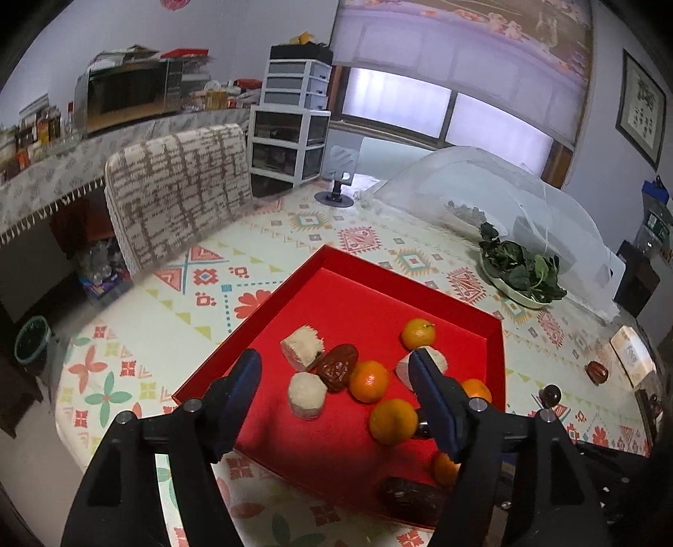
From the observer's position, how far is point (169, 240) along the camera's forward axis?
0.466 meters

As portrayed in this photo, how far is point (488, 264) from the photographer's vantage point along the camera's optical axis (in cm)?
37.4

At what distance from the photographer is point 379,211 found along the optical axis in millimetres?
500

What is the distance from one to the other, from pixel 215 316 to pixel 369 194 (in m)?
0.402

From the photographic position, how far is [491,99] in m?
0.920

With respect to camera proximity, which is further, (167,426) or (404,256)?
(404,256)

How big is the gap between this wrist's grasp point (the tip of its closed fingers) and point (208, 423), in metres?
0.076

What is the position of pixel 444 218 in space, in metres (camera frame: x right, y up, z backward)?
(0.227, 0.136, -0.494)

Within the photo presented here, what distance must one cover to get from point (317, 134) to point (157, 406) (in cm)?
150.7

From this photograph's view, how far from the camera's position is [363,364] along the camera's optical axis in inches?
7.55

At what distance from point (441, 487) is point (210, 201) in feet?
2.178

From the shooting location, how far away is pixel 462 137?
124.1 cm

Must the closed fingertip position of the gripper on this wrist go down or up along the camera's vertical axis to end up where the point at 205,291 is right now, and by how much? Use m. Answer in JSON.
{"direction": "up", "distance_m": 0.026}

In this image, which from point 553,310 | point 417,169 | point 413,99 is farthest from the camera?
point 413,99

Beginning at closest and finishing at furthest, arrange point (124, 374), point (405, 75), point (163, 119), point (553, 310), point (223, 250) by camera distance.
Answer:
point (124, 374) → point (223, 250) → point (553, 310) → point (163, 119) → point (405, 75)

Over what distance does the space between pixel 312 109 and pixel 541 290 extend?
1.383m

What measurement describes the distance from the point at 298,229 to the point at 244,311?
0.618 feet

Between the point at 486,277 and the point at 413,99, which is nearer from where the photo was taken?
the point at 486,277

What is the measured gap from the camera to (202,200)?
20.77 inches

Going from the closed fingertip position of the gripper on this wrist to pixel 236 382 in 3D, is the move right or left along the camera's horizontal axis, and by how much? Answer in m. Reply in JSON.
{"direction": "left", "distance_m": 0.037}

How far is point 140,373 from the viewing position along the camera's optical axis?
0.169 m

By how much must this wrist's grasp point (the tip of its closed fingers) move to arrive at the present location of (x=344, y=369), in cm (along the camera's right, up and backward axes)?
(0.7, -3.1, -5.9)

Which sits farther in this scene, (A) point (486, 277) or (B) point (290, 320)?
(A) point (486, 277)

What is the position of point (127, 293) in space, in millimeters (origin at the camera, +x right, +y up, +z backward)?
(-244, -11, -230)

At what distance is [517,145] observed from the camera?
1111mm

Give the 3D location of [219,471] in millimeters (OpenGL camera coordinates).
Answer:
(-81, -130, -131)

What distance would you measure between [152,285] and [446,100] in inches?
65.21
